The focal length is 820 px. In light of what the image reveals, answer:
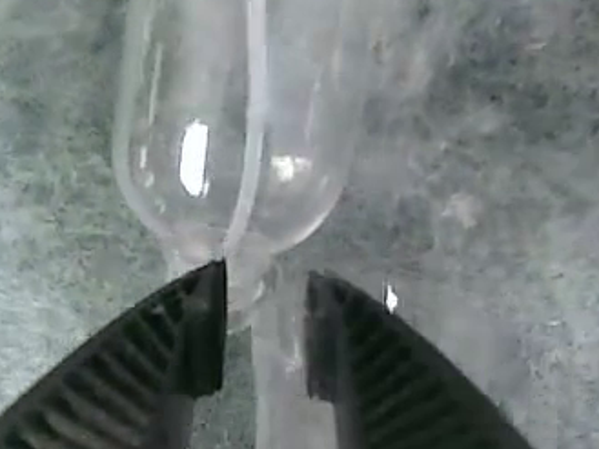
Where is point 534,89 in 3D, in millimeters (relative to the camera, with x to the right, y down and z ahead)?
(43, -25, 149)

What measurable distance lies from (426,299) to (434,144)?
32mm

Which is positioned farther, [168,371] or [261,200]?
[261,200]

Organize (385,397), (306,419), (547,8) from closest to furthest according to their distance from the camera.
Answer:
(385,397) → (547,8) → (306,419)

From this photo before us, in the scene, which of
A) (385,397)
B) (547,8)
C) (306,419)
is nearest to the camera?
(385,397)

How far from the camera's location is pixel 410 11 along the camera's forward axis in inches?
5.97

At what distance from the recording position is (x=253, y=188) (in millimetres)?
158

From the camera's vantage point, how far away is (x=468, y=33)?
5.89 inches

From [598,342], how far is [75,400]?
0.101 meters

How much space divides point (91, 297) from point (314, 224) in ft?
0.201

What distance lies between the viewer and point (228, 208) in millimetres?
161

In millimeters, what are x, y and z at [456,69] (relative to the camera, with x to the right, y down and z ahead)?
(29, -29, 152)

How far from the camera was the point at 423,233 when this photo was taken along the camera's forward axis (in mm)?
163

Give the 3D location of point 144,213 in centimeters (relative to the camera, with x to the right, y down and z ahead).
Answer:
(-3.3, -0.2, 17.7)

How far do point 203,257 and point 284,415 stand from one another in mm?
41

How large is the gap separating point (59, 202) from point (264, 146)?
58mm

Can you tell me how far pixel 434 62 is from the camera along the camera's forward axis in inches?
6.02

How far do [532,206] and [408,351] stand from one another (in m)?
0.056

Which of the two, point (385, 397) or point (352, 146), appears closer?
point (385, 397)

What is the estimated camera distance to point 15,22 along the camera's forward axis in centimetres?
17.7

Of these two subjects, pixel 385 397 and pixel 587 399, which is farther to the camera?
pixel 587 399

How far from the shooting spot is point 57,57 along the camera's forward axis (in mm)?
177

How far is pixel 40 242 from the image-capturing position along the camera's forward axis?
0.192m
